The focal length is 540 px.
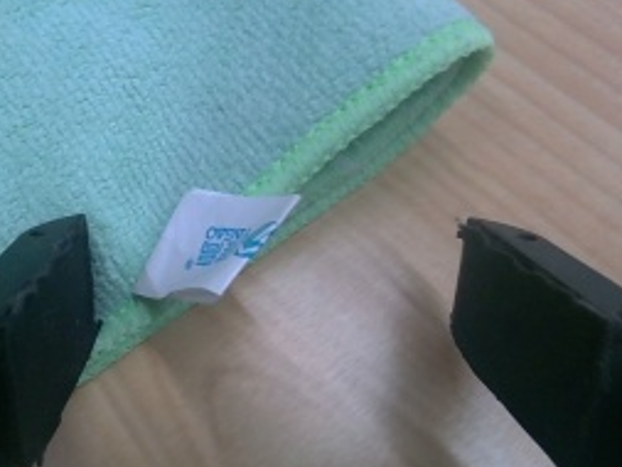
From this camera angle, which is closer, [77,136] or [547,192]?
[77,136]

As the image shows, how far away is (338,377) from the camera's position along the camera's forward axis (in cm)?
10.6

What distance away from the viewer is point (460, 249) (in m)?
0.121

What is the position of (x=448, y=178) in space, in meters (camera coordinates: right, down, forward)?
(0.031, -0.013, 0.128)

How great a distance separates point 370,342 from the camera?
11.0cm

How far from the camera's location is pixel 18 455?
0.060 meters

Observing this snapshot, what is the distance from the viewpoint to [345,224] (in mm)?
119

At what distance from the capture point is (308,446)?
0.100 meters

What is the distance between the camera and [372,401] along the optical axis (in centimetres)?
10.5

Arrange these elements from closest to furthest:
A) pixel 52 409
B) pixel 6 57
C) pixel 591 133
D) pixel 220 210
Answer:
pixel 52 409
pixel 220 210
pixel 6 57
pixel 591 133

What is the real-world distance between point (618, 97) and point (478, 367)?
3.59 inches

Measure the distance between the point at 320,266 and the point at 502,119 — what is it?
61 millimetres

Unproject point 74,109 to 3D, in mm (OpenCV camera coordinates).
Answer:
(-50, -27, 108)

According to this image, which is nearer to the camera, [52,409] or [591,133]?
[52,409]

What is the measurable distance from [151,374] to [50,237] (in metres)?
0.036

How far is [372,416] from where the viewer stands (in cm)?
10.4

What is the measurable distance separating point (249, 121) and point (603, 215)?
83mm

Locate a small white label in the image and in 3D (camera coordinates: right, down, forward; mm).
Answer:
(215, 247), at (-16, 2, 90)
